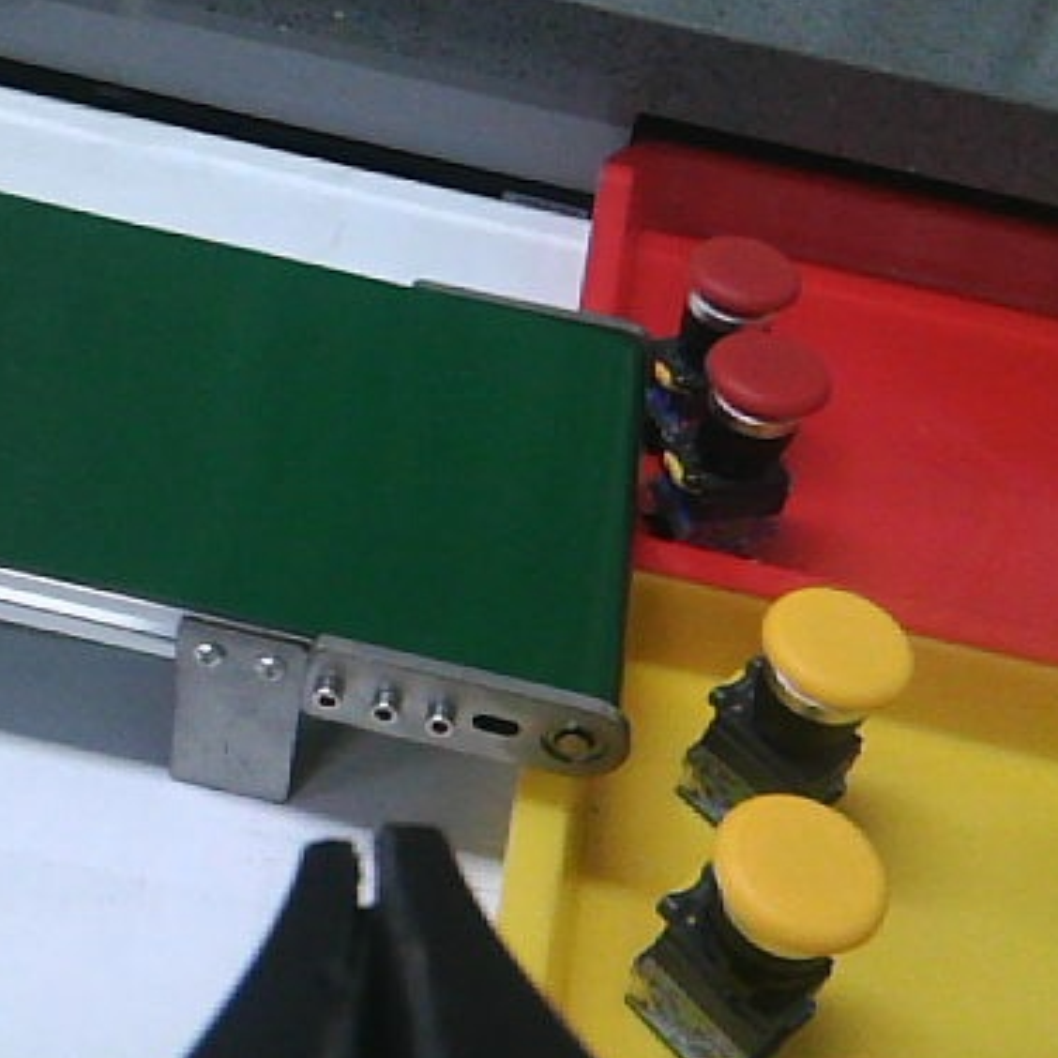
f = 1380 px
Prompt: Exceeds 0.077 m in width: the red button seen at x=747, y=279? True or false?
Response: false

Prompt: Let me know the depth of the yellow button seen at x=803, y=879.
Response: about 0.30 m

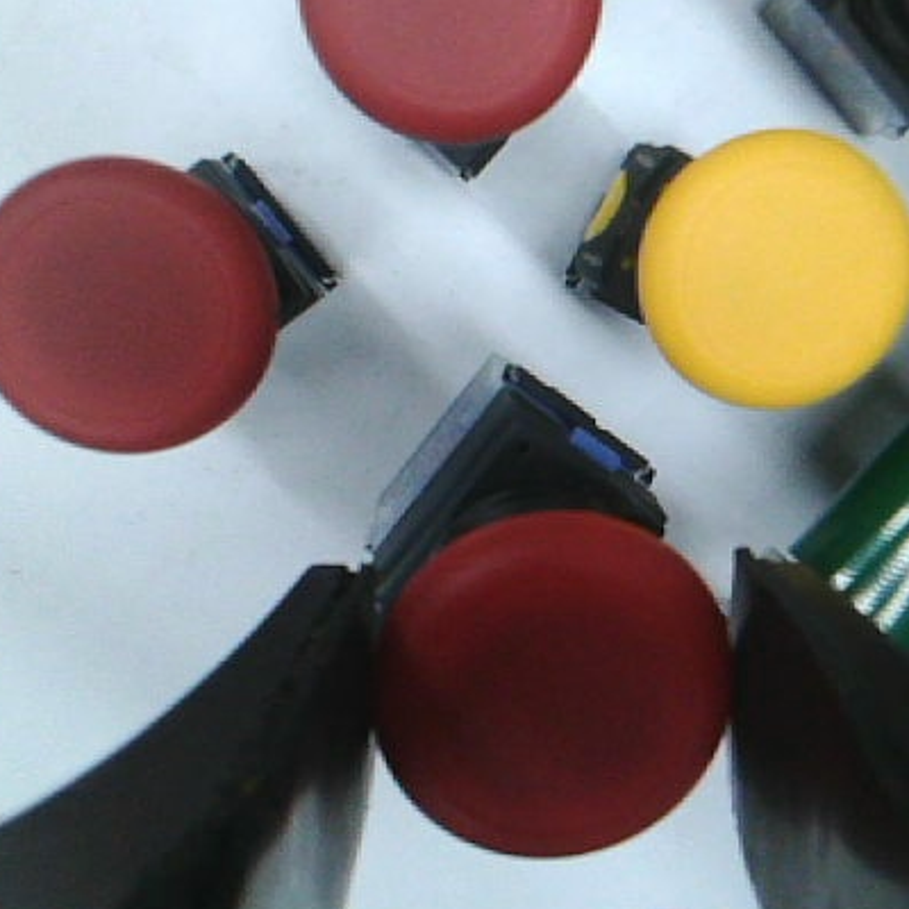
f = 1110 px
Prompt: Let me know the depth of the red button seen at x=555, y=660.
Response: about 0.12 m

